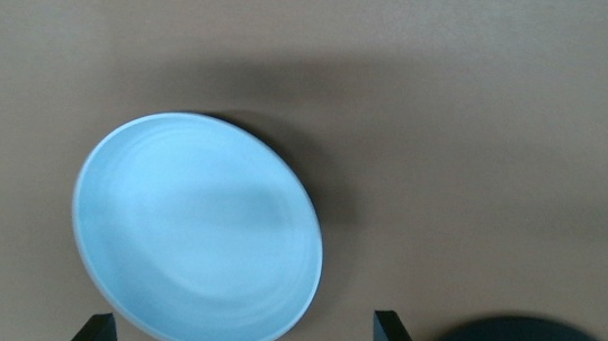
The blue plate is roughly 20 cm across.
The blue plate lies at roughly 35 cm from the camera.
